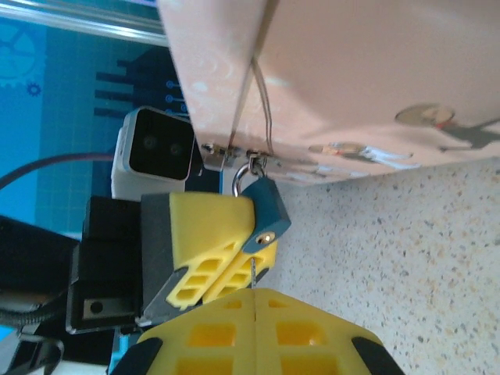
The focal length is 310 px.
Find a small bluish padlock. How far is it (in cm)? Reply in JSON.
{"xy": [264, 205], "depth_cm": 12.5}
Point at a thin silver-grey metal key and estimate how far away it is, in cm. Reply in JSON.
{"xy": [254, 273], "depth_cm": 14.8}
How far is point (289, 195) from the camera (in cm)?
35.4
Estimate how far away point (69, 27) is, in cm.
69.6
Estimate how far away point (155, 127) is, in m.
0.191
